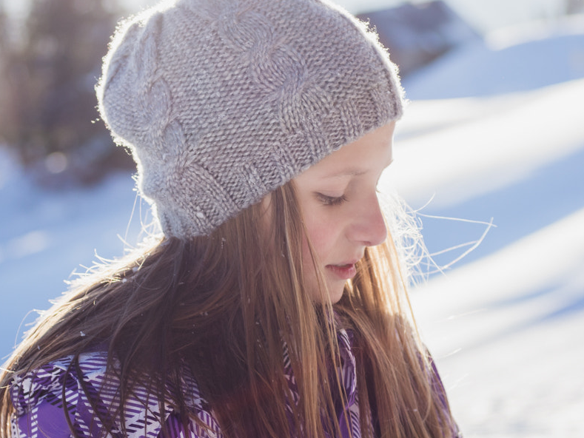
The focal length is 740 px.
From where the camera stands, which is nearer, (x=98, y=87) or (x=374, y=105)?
(x=374, y=105)

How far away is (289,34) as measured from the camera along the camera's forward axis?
1.33 metres

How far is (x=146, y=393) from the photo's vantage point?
121cm

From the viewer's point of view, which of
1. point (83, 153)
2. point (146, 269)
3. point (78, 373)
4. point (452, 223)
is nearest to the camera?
point (78, 373)

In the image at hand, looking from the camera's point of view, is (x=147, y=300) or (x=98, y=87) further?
(x=98, y=87)

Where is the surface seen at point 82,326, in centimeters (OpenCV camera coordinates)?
(-38, 20, 138)

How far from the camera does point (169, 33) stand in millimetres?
1377

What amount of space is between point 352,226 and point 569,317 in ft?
13.2

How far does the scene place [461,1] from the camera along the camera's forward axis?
25541 mm

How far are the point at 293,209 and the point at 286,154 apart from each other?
0.11 metres

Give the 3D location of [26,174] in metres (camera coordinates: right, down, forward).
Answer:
(-5.68, -0.94, 16.86)

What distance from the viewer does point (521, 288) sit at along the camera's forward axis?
5.57 meters

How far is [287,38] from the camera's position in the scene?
1329 millimetres

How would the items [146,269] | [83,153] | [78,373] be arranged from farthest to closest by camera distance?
[83,153], [146,269], [78,373]

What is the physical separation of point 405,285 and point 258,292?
44 centimetres

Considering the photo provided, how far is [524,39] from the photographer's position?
64.0 ft

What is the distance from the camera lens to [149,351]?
1.28 meters

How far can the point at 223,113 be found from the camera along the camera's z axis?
1.31 meters

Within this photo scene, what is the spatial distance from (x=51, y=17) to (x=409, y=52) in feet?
29.3

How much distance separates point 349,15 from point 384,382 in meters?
0.74

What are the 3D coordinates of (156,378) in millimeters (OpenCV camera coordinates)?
(-221, 264, 1237)

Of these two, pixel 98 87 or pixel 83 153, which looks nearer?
pixel 98 87

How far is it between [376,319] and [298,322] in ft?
1.11
